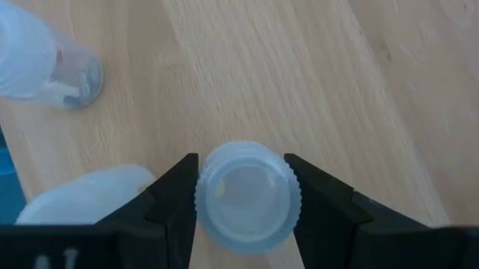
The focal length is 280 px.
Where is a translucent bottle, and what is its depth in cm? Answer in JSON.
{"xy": [10, 59], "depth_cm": 8.8}
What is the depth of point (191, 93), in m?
0.148
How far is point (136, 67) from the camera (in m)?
0.149
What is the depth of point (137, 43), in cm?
15.0
